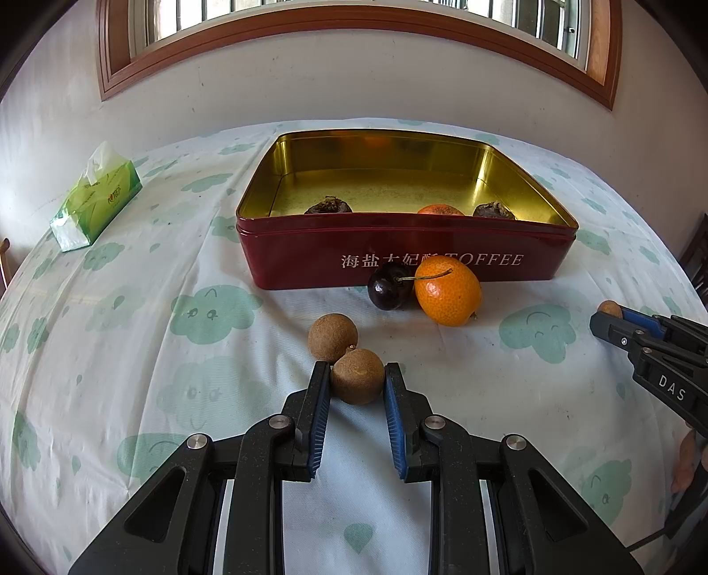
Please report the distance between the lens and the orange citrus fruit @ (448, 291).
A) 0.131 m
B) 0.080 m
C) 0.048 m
A) 0.131 m
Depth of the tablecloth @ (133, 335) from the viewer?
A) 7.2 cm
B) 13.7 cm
B) 13.7 cm
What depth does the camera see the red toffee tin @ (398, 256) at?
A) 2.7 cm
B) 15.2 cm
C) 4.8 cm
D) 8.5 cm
B) 15.2 cm
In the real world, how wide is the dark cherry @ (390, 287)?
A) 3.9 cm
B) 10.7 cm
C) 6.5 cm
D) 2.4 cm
D) 2.4 cm
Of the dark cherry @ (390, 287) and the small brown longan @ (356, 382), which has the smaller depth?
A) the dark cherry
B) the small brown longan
B) the small brown longan
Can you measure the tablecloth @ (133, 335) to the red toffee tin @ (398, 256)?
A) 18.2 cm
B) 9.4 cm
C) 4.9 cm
A) 18.2 cm
